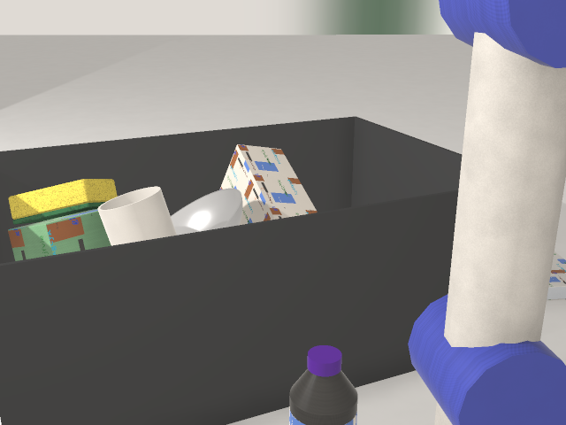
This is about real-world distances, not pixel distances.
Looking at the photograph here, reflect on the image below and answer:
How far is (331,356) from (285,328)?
124 millimetres

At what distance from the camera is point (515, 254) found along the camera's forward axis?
0.39 meters

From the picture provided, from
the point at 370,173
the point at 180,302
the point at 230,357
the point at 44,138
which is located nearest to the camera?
the point at 180,302

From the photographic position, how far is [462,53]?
153.60 inches

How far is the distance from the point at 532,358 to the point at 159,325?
1.158 feet

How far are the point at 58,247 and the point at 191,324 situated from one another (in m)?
0.19

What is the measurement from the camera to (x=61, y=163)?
936 millimetres

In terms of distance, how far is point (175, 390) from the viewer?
663 mm

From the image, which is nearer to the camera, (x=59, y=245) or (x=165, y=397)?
(x=165, y=397)

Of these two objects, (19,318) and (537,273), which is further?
(19,318)

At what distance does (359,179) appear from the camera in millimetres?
1133

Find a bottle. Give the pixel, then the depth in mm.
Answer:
[323, 391], 573 mm

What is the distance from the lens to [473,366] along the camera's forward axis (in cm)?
41.1

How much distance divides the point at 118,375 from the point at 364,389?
0.942ft

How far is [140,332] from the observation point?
62.6cm

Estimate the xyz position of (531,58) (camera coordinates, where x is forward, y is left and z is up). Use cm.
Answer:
(35.0, -13.0, 8.0)

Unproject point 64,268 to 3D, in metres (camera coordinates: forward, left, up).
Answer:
(0.576, 0.189, -0.048)

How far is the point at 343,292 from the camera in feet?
2.35
